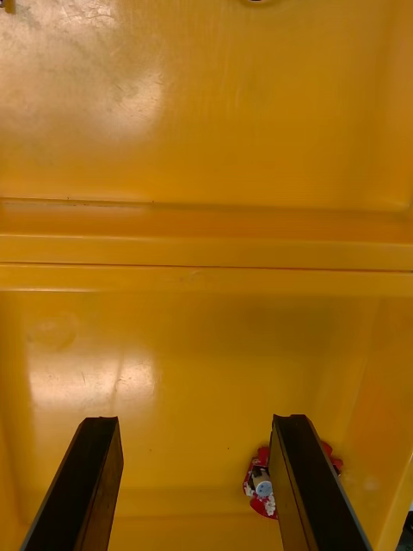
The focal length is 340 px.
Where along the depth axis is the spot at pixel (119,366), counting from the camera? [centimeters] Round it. It's roughly 26 centimeters from the lens.
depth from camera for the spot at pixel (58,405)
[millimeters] The spot at pixel (58,405) sits about 273 millimeters away.
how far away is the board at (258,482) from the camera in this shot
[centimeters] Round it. Maybe 29 centimeters.
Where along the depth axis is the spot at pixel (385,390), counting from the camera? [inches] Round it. The depth is 10 inches.
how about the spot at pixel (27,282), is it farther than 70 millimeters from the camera Yes.
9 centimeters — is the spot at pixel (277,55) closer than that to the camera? No.
